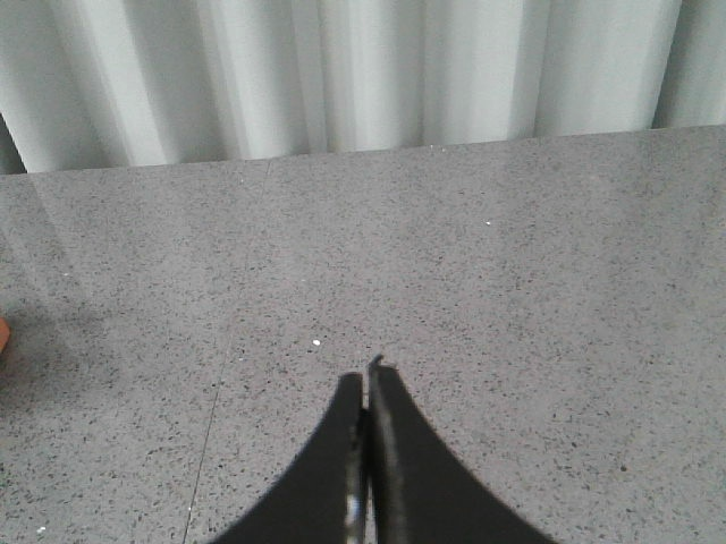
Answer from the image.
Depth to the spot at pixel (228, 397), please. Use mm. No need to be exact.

roughly 365 millimetres

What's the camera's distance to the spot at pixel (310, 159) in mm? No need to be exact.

roughly 638 millimetres

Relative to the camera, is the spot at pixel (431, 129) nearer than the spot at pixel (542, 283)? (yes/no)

no

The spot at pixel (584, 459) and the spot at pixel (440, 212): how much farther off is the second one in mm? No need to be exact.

roughly 214 millimetres

